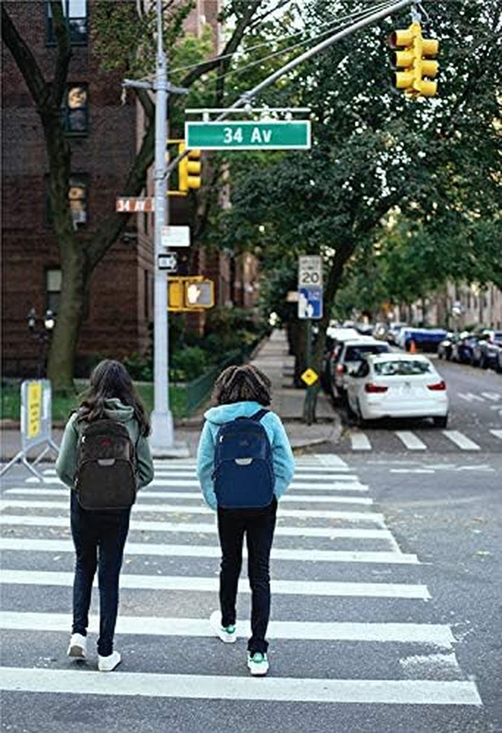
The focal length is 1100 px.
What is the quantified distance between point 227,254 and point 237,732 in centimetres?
3494

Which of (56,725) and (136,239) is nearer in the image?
(56,725)

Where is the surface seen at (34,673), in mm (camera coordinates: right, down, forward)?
(-1180, 1678, 5988)

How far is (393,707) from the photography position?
17.8 ft

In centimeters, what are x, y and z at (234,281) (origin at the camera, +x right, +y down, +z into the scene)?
(-112, -593, 7688)

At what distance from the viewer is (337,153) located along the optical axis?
69.6 feet

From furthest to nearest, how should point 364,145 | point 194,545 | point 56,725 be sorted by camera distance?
point 364,145
point 194,545
point 56,725

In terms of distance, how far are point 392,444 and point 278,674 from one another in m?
14.4

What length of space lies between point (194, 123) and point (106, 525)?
11.3 m

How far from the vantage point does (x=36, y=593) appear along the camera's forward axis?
7906mm

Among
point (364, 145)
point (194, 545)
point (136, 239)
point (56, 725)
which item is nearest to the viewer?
point (56, 725)

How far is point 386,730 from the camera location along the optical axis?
5105 millimetres

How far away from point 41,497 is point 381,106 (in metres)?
11.9

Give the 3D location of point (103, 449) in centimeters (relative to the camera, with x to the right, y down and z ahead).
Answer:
(-79, 44, 584)

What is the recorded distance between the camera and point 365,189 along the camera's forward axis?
2123 centimetres

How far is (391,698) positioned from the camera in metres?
5.57

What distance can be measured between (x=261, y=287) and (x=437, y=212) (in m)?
23.9

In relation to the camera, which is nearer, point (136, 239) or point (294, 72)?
point (294, 72)

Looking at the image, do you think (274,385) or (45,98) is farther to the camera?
(274,385)

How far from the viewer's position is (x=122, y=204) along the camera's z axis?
61.8 ft

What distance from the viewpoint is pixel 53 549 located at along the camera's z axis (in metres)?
9.48

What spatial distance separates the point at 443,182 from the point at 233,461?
665 inches

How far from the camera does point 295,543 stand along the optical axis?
9844 mm
